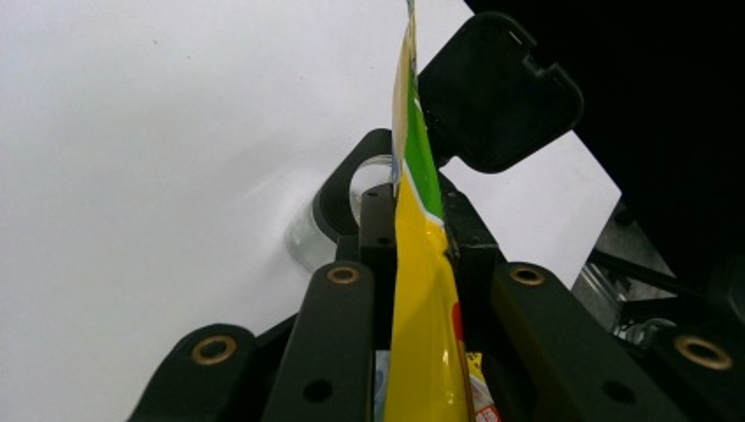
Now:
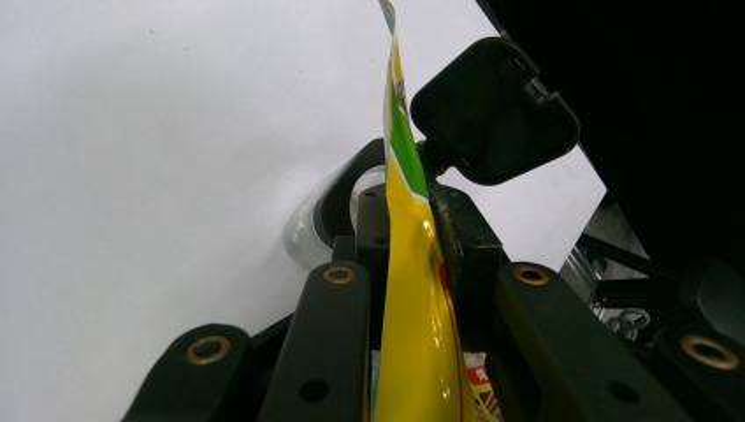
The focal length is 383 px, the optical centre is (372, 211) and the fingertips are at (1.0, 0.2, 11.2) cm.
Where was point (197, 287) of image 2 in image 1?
[197, 289]
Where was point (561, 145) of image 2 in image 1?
[565, 120]
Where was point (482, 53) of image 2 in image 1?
[476, 29]
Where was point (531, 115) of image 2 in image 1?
[531, 90]
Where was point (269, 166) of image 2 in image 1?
[270, 168]
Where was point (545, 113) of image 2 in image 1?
[545, 86]
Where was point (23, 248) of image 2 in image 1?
[21, 248]
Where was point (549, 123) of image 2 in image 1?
[550, 98]
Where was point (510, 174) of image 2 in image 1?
[514, 160]
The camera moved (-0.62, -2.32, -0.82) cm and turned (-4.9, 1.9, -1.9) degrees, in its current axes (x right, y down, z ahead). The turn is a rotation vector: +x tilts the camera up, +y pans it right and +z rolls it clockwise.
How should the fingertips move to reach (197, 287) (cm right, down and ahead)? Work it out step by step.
Same point in image 1: (197, 289)
Lens distortion: small
With the camera's turn undone = (197, 289) rotated by (4.9, -1.9, 1.9) degrees = (182, 250)
Parallax in y = 250 − 287 = -37 px
Pixels from centre = 250 − 211 = 39 px
Depth = (focal length × move down − pixels from centre × move ahead) ÷ parallax = (383 × (-2.32) − 39 × (-0.82)) ÷ (-37) = (-888.56 − (-31.98)) ÷ (-37) = -856.58 ÷ (-37) = 23.2 cm
Right of the camera = (x − centre x) × depth ÷ focal length = (197 − 372) × 23.2 ÷ 383 = -10.6 cm
Down from the camera = (y − centre y) × depth ÷ focal length = (287 − 211) × 23.2 ÷ 383 = 4.6 cm
From the fingertips = (right, down, depth) − fingertips = (-10.6, 4.6, 23.2) − (1.0, 0.2, 11.2) = (-11.6, 4.4, 12.0) cm
Is that point where the fingertips would close? no
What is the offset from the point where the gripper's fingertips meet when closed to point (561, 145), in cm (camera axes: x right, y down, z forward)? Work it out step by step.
Same point in image 1: (565, 120)
Lens distortion: small
With the camera's turn undone = (565, 120) rotated by (4.9, -1.9, 1.9) degrees = (557, 93)
Parallax in y = 93 − 145 = -52 px
Pixels from centre = 93 − 211 = -118 px
Depth = (focal length × move down − pixels from centre × move ahead) ÷ parallax = (383 × (-2.32) − (-118) × (-0.82)) ÷ (-52) = (-888.56 − 96.76) ÷ (-52) = -985.32 ÷ (-52) = 18.9 cm
Right of the camera = (x − centre x) × depth ÷ focal length = (561 − 372) × 18.9 ÷ 383 = 9.3 cm
Down from the camera = (y − centre y) × depth ÷ focal length = (145 − 211) × 18.9 ÷ 383 = -3.3 cm
From the fingertips = (right, down, depth) − fingertips = (9.3, -3.3, 18.9) − (1.0, 0.2, 11.2) = (8.3, -3.5, 7.7) cm
Is that point where the fingertips would close? no
